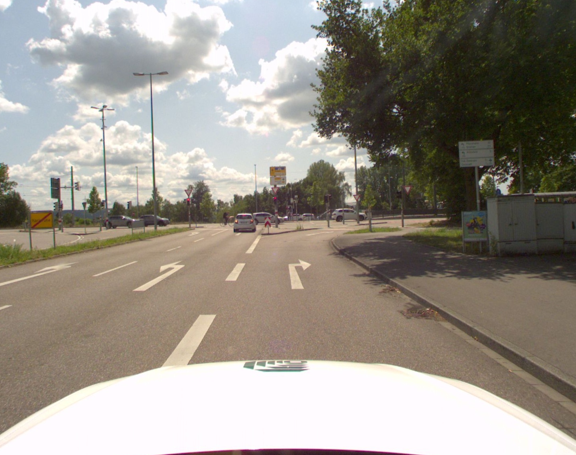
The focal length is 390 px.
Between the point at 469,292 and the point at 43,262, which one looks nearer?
the point at 469,292

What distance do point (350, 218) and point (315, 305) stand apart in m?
44.8

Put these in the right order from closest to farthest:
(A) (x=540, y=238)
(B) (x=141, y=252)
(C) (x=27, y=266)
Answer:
(A) (x=540, y=238)
(C) (x=27, y=266)
(B) (x=141, y=252)

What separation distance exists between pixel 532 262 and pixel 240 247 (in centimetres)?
1123

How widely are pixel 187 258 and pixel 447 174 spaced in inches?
1091

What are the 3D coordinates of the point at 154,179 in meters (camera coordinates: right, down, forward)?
(-10.11, -3.57, 28.86)

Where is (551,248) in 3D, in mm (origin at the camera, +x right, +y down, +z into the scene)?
(6974, 543, 10773)

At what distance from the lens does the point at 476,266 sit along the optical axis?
917 centimetres

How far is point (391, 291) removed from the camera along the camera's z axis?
25.3 feet

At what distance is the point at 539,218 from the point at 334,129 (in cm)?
905

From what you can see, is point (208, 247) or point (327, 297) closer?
point (327, 297)

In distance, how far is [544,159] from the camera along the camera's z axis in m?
35.0

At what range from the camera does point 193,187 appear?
40.6 m

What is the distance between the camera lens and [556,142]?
31.3 metres

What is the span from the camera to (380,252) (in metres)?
13.0

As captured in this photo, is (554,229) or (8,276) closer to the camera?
(8,276)

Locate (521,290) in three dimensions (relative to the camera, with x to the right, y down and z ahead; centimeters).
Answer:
(379, 101, 661)

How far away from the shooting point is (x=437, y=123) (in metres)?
13.1

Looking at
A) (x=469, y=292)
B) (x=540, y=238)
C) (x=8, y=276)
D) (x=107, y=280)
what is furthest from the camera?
(x=540, y=238)

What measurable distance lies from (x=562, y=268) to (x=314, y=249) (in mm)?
8979

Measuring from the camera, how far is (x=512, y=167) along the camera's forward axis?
3617 cm

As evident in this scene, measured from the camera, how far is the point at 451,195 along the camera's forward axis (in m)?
34.8

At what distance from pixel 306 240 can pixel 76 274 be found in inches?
497
